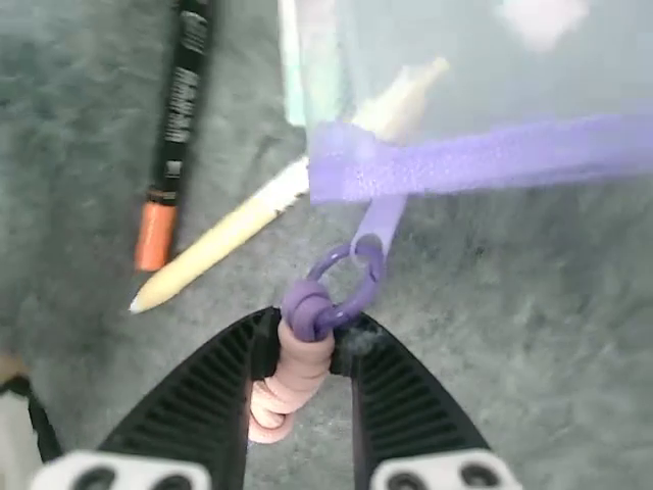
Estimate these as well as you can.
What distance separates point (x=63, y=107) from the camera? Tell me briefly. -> I'd say 6.8 inches.
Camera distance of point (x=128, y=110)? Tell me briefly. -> It's 6.7 inches away.
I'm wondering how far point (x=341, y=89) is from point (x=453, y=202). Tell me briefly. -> Roughly 2.3 inches in a straight line.
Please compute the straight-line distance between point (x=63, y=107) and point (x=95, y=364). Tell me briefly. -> Just about 4.0 inches.
